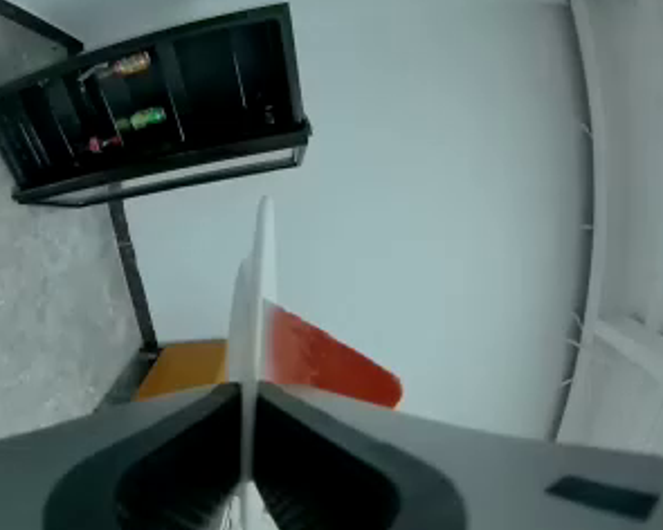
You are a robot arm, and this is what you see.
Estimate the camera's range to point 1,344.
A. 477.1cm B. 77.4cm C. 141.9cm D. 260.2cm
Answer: B
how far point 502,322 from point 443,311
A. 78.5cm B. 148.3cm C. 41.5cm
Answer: C
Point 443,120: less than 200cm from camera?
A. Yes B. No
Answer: A
